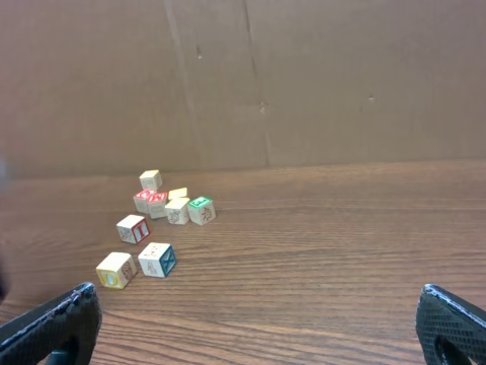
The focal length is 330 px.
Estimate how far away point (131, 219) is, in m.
0.481
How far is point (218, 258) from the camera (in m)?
0.419
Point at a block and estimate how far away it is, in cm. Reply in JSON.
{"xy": [115, 269], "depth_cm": 38.5}
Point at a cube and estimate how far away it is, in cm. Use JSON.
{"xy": [134, 229], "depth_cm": 47.0}
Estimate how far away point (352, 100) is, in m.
0.561
